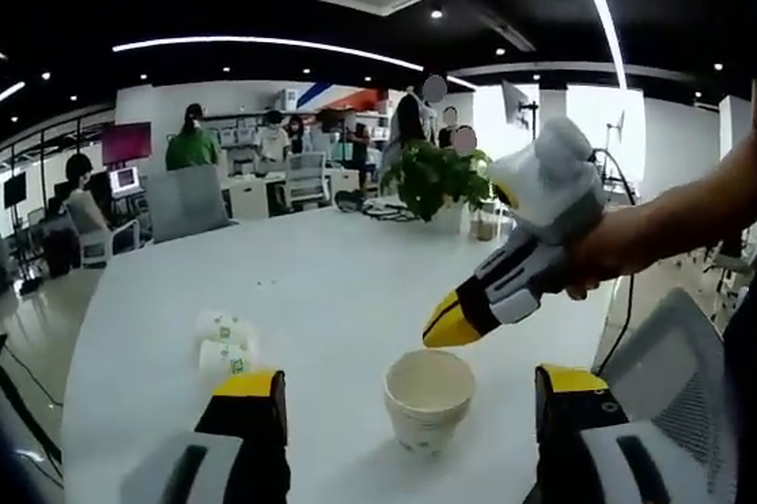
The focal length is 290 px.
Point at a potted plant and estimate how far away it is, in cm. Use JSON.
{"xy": [435, 180], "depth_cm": 81.1}
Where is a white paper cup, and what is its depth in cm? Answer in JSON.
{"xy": [430, 386], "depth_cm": 22.5}
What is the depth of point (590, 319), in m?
0.444
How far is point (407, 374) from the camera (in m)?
0.231
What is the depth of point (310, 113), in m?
5.055
